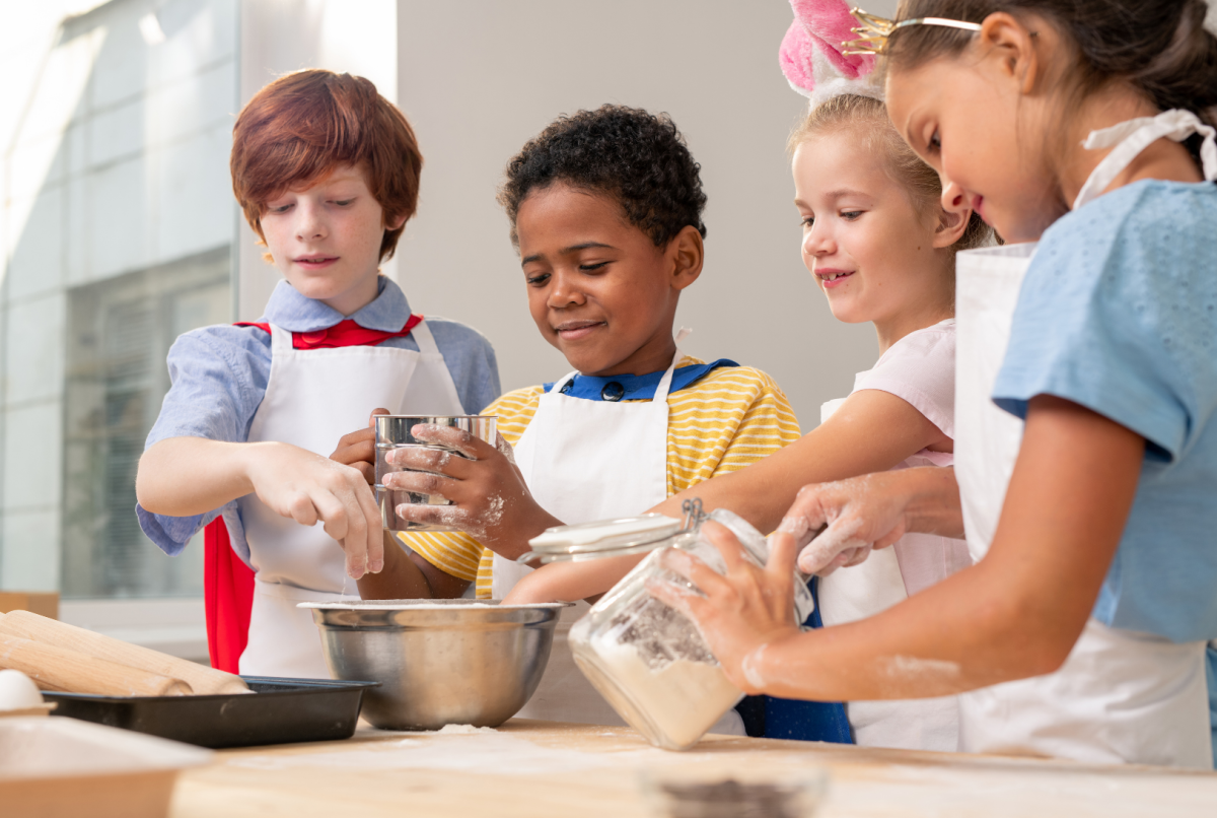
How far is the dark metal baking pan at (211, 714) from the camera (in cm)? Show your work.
Edges: (54, 706), (378, 684)
True size ≈ 22.9 cm
Size in pixels = √((378 - 54)² + (706 - 684)²) = 325 px
Focal length ≈ 1070 px
Distance from the camera = focal length × true size / size in pixels = 1070 × 22.9 / 325 = 75.4 cm
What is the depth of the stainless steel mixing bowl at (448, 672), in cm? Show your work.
Edges: (299, 607), (558, 602)
True size ≈ 21.0 cm
Size in pixels = √((558 - 299)² + (607 - 602)²) = 259 px
Distance from the camera = focal length × true size / size in pixels = 1070 × 21.0 / 259 = 86.8 cm
